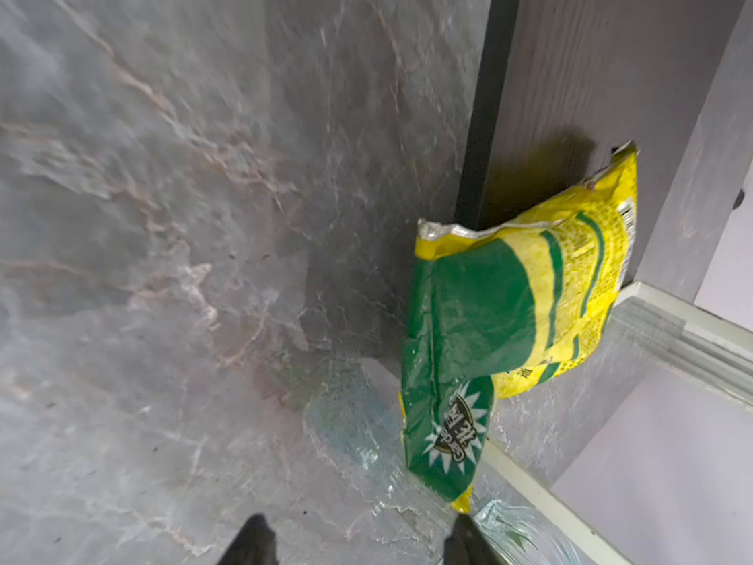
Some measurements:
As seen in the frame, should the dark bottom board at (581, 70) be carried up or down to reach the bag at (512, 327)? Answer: Down
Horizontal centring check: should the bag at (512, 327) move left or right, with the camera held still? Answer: Left
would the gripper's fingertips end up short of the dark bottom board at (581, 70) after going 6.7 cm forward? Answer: Yes
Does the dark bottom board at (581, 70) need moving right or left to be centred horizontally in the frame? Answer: Left
